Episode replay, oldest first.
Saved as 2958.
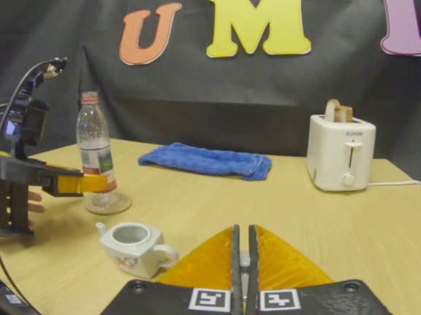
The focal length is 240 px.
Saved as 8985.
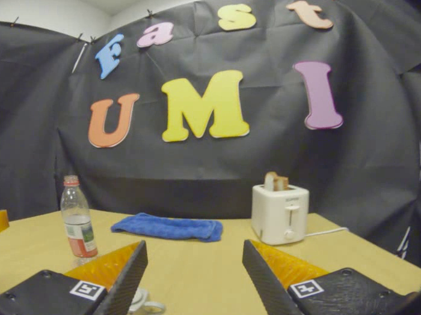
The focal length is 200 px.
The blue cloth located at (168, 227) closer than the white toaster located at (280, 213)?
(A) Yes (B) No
(B)
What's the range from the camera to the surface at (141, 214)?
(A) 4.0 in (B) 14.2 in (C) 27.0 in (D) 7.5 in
(C)
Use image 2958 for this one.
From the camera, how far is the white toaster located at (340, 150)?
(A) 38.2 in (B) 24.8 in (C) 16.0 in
(C)
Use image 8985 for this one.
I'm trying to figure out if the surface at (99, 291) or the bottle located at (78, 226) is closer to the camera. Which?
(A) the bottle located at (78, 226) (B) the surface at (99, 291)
(B)
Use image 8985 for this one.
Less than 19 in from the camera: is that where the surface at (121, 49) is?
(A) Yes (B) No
(B)
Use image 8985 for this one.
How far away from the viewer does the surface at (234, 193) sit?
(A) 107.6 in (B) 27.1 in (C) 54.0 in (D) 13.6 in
(B)
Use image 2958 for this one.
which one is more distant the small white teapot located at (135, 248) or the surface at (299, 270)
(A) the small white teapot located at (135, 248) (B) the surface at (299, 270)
(A)
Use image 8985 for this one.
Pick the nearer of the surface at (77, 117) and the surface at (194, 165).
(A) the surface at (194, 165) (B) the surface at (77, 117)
(A)
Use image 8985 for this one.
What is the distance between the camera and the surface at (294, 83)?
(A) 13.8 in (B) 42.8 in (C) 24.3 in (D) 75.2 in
(C)
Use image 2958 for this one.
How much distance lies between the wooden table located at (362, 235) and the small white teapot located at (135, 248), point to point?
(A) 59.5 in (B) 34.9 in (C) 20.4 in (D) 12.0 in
(D)
